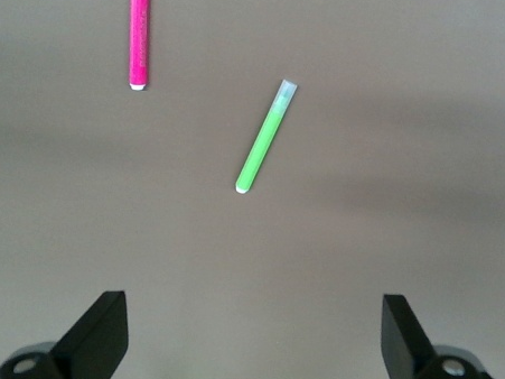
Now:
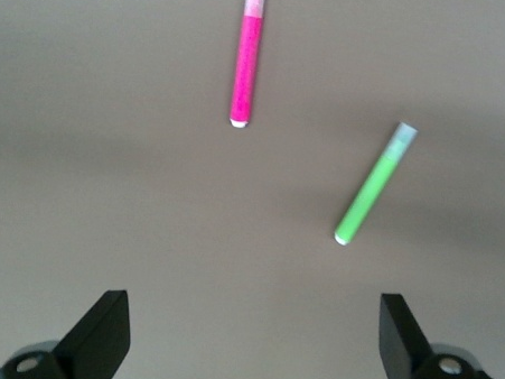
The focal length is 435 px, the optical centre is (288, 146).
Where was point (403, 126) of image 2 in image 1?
[285, 82]
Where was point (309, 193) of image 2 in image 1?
[209, 148]
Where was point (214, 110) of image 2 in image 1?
[115, 76]
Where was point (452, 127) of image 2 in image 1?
[330, 81]
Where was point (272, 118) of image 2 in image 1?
[168, 80]
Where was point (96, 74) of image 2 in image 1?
[5, 47]
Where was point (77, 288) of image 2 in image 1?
[9, 248]
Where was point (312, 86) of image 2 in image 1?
[201, 50]
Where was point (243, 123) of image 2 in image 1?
[142, 86]
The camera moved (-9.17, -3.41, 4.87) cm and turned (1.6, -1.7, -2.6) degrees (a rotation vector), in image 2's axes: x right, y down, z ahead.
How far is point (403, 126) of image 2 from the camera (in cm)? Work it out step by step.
In image 1: (285, 82)
Lens distortion: small
Without the rotation = (285, 82) rotated by (-1.6, 1.7, 2.6) degrees = (301, 95)
Parallax in x = 301 - 403 = -102 px
Pixels from centre = 301 - 288 = 13 px
Depth = (focal length * move right - pixels from centre * move ahead) / parallax = (435 * (-9.17) - 13 * 4.87) / (-102) = (-3988.95 - 63.31) / (-102) = -4052.26 / (-102) = 39.7 cm
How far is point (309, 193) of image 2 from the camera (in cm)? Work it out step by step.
In image 1: (209, 148)
Lens distortion: small
Without the rotation = (209, 148) rotated by (-1.6, 1.7, 2.6) degrees = (222, 157)
Parallax in x = 222 - 309 = -87 px
Pixels from centre = 222 - 288 = -66 px
Depth = (focal length * move right - pixels from centre * move ahead) / parallax = (435 * (-9.17) - (-66) * 4.87) / (-87) = (-3988.95 - (-321.42)) / (-87) = -3667.53 / (-87) = 42.2 cm
